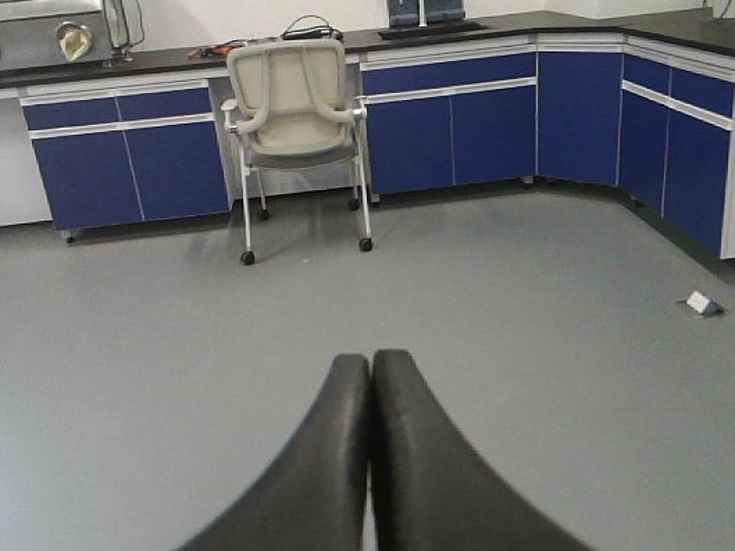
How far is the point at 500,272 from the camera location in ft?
8.026

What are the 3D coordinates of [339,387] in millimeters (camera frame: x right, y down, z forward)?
(-4, 17, 103)

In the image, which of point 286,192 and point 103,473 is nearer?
point 103,473

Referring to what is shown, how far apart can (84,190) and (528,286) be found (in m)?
1.932

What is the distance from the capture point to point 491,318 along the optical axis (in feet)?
7.058

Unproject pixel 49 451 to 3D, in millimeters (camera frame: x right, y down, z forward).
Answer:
(-795, 439, 1763)

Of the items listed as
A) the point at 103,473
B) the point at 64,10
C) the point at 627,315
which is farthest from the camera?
the point at 64,10

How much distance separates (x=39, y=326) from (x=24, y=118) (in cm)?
122.1

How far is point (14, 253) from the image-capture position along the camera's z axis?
307.0 cm

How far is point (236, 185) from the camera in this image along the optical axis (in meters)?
3.169

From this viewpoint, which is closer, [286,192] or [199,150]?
[199,150]

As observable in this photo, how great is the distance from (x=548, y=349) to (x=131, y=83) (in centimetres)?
197.7

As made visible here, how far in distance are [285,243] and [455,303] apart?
91.7 cm

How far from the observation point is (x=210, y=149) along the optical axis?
2.948 meters

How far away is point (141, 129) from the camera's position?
287.9 cm

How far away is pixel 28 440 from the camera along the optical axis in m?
1.815

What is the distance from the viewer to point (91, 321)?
7.856ft

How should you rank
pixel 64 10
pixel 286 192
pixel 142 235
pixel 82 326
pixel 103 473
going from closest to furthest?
pixel 103 473 → pixel 82 326 → pixel 64 10 → pixel 142 235 → pixel 286 192

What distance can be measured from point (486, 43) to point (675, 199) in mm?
1029

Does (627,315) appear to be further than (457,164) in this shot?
No

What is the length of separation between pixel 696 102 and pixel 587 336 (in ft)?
2.925

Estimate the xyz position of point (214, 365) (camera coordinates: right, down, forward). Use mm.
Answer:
(-451, 265, 2051)

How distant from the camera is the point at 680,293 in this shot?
2.192m
